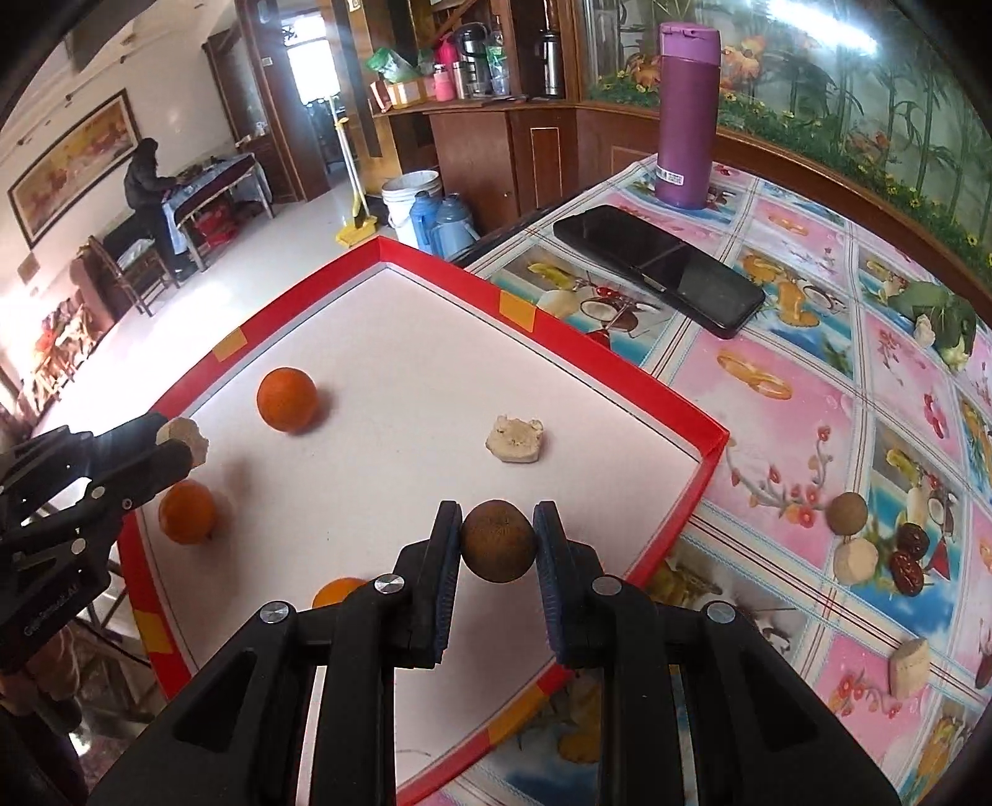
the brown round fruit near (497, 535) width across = 25 millimetres
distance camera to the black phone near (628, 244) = 262 millimetres
